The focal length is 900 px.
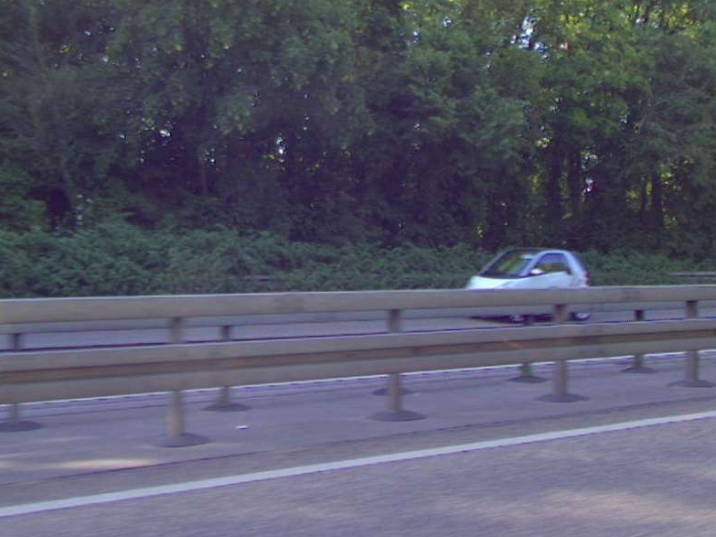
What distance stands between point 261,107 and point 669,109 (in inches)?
634

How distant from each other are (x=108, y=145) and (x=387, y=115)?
8868 millimetres

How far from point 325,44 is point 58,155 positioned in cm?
716

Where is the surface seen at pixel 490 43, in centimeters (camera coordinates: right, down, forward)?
(421, -693, 2900)

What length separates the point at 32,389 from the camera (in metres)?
5.59

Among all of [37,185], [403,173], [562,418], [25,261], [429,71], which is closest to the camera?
[562,418]

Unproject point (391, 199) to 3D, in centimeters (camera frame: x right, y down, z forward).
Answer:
(108, -217, 2962)

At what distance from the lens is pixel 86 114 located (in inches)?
894

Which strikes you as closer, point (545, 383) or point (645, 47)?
point (545, 383)

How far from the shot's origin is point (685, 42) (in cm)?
3332

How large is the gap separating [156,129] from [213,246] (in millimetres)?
7497

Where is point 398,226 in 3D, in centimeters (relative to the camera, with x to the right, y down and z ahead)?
(127, -134, 2987)

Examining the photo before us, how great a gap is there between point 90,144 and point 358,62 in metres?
8.50

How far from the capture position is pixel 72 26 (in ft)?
92.7

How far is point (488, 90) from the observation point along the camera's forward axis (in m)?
27.6

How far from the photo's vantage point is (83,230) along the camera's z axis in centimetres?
2026

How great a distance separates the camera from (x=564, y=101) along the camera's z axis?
32659 millimetres

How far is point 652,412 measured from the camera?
25.1 ft

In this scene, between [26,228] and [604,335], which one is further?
[26,228]

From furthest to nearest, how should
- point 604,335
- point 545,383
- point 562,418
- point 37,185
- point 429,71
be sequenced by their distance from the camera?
point 429,71, point 37,185, point 545,383, point 604,335, point 562,418

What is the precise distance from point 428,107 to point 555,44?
994 centimetres

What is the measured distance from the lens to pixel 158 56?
75.9 feet

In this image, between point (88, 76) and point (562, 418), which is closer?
point (562, 418)
